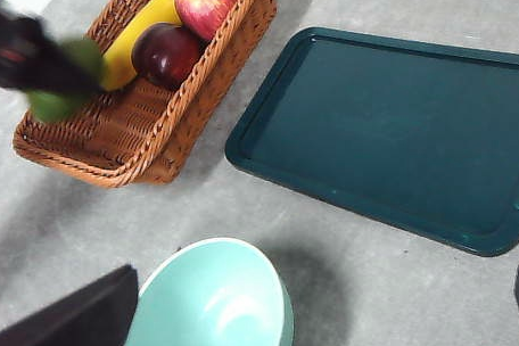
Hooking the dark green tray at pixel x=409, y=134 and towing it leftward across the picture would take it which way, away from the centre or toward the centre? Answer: toward the centre
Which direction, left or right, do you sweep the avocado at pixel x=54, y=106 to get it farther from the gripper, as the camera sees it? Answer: left
